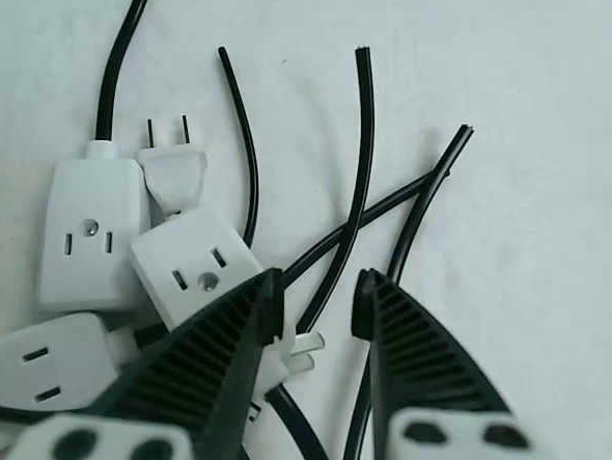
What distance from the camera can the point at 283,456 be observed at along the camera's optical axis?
0.513 ft

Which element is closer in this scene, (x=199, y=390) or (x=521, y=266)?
(x=199, y=390)

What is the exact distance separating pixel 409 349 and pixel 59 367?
0.103m

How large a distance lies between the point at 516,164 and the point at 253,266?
12.1 centimetres

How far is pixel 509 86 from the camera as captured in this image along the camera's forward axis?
0.659ft

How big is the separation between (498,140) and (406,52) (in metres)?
0.054

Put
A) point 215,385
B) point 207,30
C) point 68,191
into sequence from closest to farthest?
point 215,385
point 68,191
point 207,30

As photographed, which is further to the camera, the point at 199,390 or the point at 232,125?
the point at 232,125

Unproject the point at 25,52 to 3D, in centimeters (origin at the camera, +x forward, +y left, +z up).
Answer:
(18.5, 11.0, 7.0)

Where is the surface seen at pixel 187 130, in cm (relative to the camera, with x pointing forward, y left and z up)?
(18.0, 4.6, 3.8)

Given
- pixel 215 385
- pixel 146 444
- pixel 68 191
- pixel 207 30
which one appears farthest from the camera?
pixel 207 30

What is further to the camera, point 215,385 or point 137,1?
point 137,1

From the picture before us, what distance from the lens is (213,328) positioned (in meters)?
0.106

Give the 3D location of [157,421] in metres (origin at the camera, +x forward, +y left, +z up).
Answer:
(0.079, 0.025, -0.032)

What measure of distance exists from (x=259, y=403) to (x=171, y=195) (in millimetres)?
77

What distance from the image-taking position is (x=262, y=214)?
0.178m

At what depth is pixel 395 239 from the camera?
0.591 feet

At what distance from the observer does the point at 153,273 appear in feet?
0.448

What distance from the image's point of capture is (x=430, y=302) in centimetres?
17.5

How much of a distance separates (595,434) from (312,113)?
160 mm

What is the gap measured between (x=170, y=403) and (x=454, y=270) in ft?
0.413

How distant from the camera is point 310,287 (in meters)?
0.172

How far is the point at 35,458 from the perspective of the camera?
0.066 meters
